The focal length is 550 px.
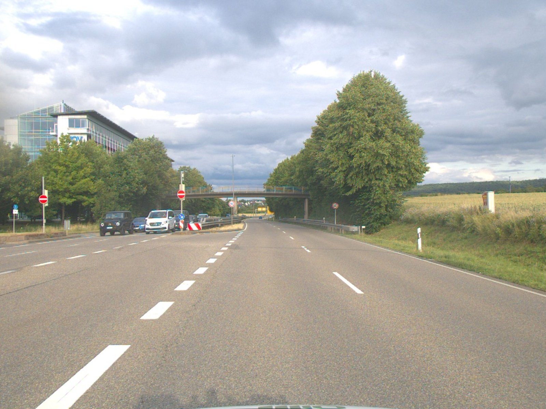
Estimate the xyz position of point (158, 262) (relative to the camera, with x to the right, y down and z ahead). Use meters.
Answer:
(-3.62, 1.75, 17.45)

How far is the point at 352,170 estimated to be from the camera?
4549 centimetres

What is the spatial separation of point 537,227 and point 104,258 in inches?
638

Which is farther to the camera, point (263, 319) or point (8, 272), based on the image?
point (8, 272)

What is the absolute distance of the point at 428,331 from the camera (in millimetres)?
7280

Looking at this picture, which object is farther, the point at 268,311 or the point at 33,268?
the point at 33,268

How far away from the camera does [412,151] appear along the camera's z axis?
46.1 meters

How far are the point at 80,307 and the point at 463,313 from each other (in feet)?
20.3

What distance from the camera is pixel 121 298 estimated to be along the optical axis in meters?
10.1

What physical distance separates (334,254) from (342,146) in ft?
84.4

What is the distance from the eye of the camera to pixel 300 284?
1208cm

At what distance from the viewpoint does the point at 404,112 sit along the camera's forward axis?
50.6 m

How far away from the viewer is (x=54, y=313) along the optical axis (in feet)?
28.1

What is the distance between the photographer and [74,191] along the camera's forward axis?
73702mm

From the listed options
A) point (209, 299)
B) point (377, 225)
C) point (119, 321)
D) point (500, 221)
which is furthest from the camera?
point (377, 225)

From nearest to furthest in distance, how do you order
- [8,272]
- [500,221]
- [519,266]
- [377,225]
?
[8,272]
[519,266]
[500,221]
[377,225]

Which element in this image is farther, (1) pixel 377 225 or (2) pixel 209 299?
(1) pixel 377 225

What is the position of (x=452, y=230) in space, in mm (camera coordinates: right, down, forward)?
(9985, 1390, 30625)

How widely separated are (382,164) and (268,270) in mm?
30621

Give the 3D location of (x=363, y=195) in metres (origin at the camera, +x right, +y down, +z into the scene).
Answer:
(7.58, -0.69, 46.33)

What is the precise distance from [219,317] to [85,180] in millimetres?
71835

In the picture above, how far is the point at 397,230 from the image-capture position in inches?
1580

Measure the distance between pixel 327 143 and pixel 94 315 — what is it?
130 ft
